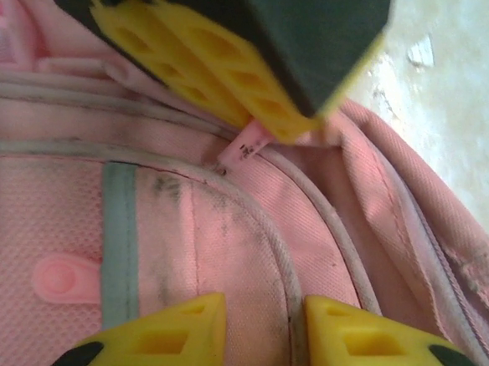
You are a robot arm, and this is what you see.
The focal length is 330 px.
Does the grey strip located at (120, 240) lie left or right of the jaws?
left
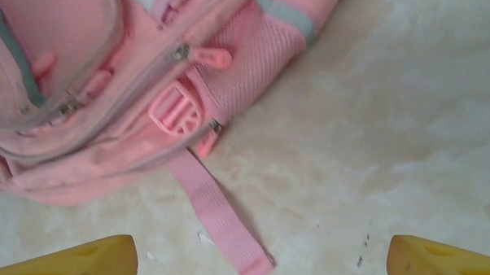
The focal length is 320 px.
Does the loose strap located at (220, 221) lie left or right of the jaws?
left
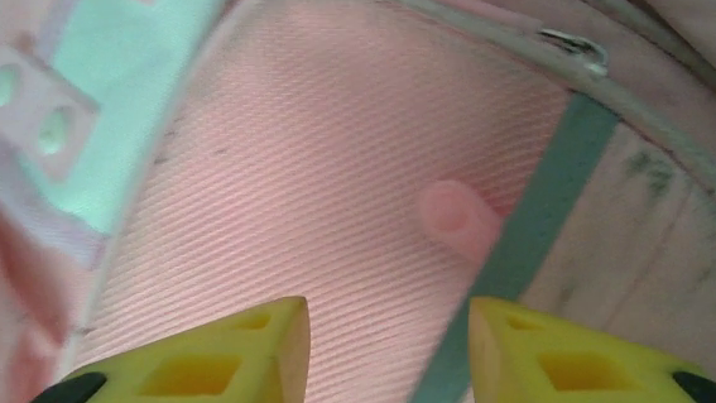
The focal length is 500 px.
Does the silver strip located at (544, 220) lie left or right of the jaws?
right
